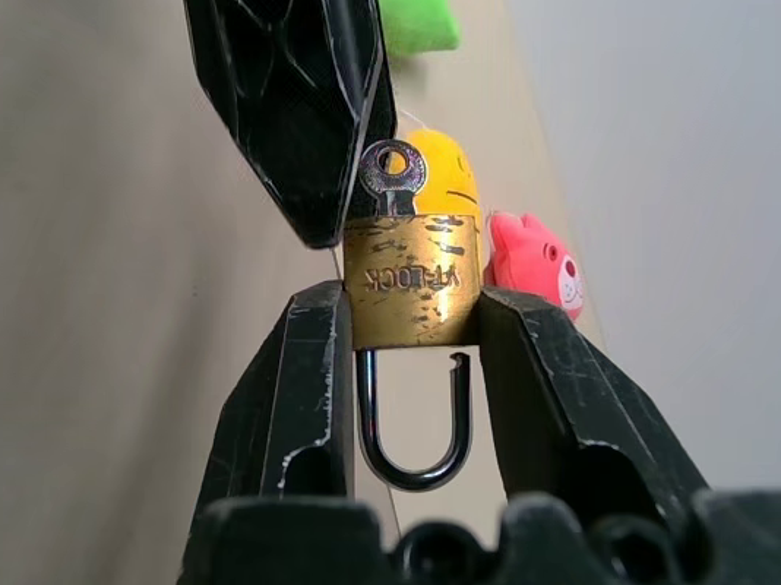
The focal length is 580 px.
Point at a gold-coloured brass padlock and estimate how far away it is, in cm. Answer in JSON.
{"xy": [411, 266], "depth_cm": 10.2}
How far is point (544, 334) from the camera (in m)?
0.08
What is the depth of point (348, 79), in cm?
7.9
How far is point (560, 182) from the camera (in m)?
0.57
